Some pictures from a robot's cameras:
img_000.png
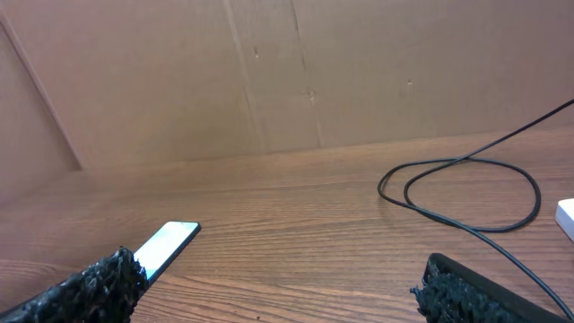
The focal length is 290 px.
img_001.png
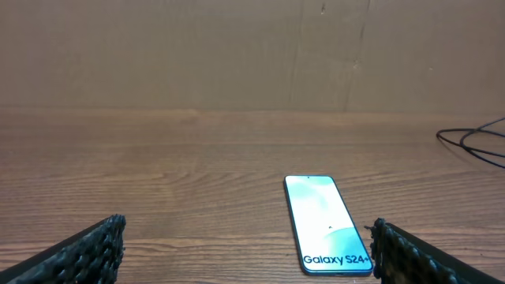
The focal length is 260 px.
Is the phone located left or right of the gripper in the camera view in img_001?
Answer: Right.
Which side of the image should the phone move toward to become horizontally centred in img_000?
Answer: Right.
